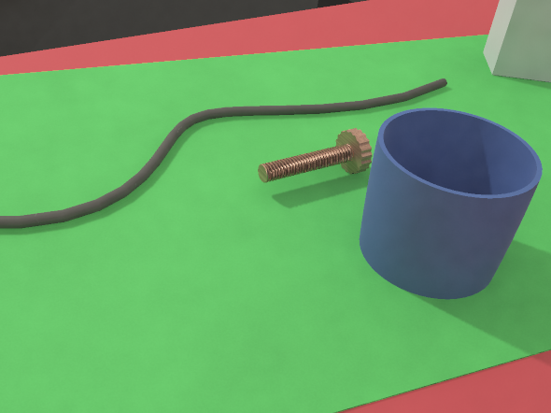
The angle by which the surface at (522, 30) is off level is 90 degrees.
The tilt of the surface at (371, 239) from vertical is 4 degrees.
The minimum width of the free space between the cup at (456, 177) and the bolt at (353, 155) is 0.025 meters.
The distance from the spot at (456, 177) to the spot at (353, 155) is 0.056 meters.
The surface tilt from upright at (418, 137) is 2 degrees.
